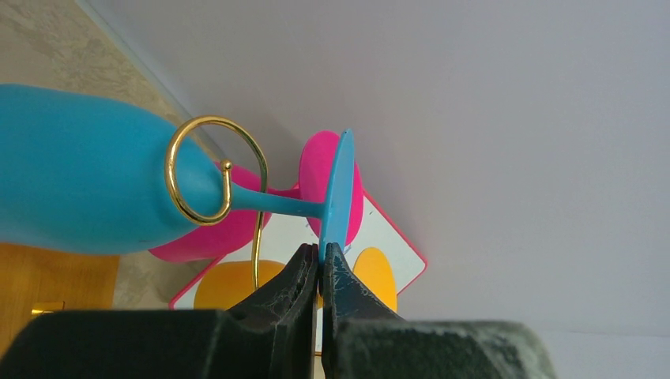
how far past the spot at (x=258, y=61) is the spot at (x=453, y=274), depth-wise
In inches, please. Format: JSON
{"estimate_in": 11.5}
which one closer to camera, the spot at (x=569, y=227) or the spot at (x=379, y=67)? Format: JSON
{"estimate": "spot at (x=379, y=67)"}
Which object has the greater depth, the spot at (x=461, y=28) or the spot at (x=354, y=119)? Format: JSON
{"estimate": "spot at (x=354, y=119)"}
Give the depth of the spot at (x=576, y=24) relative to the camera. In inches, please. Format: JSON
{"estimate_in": 13.0}
